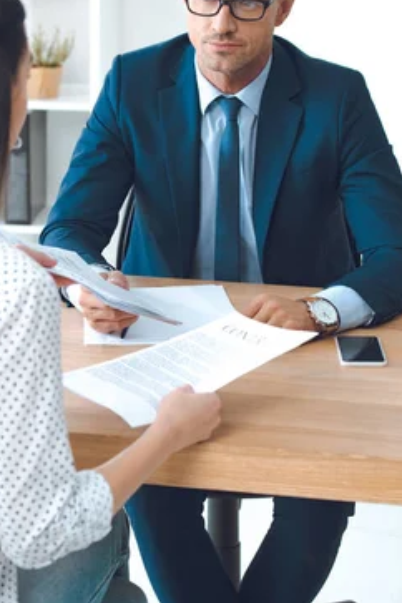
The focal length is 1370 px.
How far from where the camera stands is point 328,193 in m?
2.43

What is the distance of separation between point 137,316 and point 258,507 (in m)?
1.44

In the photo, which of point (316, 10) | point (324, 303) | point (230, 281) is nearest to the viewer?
point (324, 303)

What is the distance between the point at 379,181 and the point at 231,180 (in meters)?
0.25

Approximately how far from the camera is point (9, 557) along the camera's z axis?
135 cm

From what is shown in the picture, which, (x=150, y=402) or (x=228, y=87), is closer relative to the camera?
(x=150, y=402)

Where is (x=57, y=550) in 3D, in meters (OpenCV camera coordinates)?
(-0.14, 0.25, 1.35)

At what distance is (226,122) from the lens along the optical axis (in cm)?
238

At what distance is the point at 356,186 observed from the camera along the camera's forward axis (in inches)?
93.3

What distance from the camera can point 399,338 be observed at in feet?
6.56

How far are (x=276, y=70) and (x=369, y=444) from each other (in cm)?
104

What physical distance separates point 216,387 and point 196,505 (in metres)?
0.48

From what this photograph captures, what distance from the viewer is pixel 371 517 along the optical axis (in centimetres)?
326

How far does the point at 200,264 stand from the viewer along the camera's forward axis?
244 centimetres

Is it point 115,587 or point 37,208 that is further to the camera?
point 37,208

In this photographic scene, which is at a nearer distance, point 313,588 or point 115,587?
point 115,587

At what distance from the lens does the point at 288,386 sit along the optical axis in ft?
5.75

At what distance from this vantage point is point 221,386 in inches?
66.8

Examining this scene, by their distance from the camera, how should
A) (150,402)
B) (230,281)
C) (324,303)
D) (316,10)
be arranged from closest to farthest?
(150,402), (324,303), (230,281), (316,10)

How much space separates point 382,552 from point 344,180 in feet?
3.42

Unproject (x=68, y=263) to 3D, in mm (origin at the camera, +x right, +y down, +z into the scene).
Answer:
(-182, -53, 1889)

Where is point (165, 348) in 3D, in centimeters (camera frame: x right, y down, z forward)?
(-5, 6, 182)

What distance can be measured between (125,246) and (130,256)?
0.02 metres
